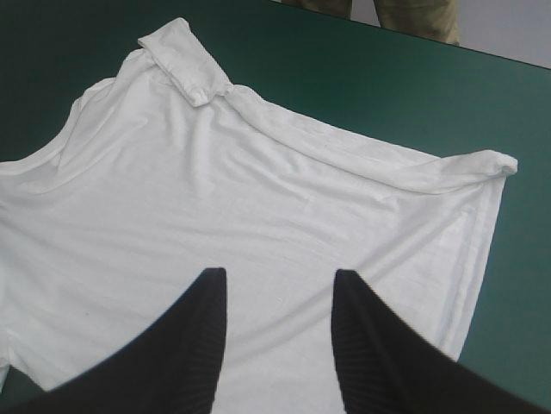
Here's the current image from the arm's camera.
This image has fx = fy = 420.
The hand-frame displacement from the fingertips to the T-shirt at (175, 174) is 0.130 metres to the left, 0.106 metres down and 0.414 metres forward.
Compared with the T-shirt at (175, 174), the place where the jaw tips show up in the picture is lower.
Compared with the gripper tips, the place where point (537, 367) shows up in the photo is lower.
